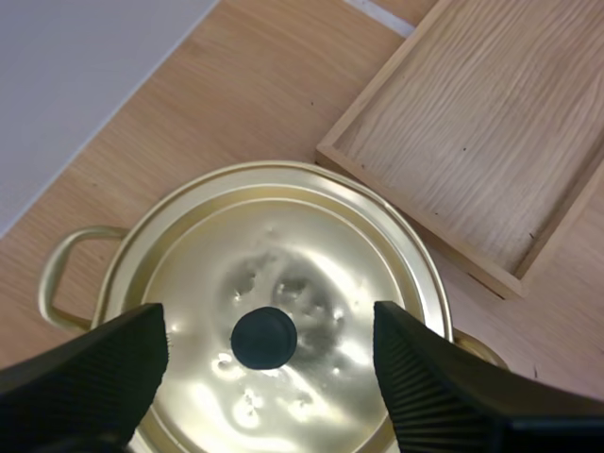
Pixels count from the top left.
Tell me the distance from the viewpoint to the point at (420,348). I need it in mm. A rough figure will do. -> The camera is 80 millimetres from the point at (420,348).
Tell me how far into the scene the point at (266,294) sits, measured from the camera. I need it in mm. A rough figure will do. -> I'd say 177 millimetres.
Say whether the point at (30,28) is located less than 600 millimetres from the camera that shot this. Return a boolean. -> True
